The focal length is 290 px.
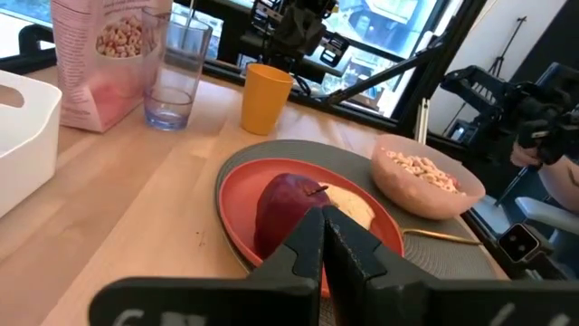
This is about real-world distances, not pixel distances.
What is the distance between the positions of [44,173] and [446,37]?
2.502 feet

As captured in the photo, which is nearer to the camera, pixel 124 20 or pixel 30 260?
pixel 30 260

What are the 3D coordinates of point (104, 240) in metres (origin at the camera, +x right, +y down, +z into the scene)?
(-0.155, 0.061, 0.239)

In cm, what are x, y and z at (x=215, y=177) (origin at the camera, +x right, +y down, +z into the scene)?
(-9.5, 1.4, 36.5)

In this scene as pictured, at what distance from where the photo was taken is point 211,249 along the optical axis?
26.8 cm

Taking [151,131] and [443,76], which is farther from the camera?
[443,76]

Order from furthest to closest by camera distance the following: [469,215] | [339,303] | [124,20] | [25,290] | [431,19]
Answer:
[431,19]
[469,215]
[124,20]
[25,290]
[339,303]

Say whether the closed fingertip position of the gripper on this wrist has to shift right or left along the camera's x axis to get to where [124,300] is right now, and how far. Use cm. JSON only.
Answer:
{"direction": "left", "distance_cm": 3.1}

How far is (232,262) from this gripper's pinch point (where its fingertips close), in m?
0.181

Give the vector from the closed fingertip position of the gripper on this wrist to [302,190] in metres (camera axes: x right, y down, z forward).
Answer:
(-0.002, 0.001, 0.134)

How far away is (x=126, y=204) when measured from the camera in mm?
279

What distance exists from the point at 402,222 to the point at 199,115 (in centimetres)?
36.4

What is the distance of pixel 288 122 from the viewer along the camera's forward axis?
609mm

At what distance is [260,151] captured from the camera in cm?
45.5

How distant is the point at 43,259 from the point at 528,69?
3889 millimetres

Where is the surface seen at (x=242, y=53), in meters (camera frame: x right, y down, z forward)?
(-0.174, -0.387, 1.010)

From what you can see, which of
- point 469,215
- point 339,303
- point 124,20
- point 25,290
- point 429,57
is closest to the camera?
point 339,303

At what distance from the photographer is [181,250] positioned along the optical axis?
0.840 feet

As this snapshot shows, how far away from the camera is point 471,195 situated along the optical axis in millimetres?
439

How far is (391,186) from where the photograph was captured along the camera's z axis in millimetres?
432

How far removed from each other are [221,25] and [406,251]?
0.918 meters

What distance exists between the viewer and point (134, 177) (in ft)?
1.030

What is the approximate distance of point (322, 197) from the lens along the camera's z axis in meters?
0.246

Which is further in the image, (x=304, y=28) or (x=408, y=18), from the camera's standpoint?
(x=408, y=18)

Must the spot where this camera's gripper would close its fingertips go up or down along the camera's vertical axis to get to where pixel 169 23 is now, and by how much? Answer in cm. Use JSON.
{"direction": "up", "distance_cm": 18.5}

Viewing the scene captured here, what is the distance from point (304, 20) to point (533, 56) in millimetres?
3532

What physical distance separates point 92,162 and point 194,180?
0.107m
